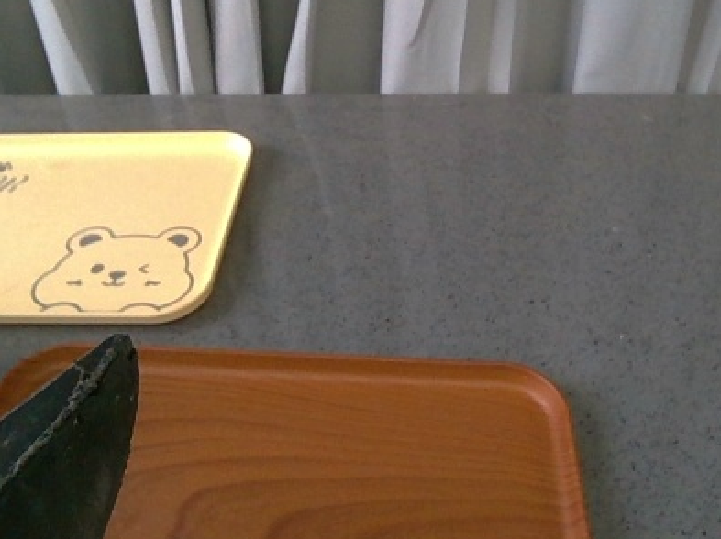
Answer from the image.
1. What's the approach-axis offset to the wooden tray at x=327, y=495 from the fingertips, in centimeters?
15.2 centimeters or so.
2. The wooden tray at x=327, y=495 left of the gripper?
yes
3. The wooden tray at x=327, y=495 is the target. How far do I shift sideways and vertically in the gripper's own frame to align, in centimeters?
Shift 3.3 centimeters to the left and 22.8 centimeters down.
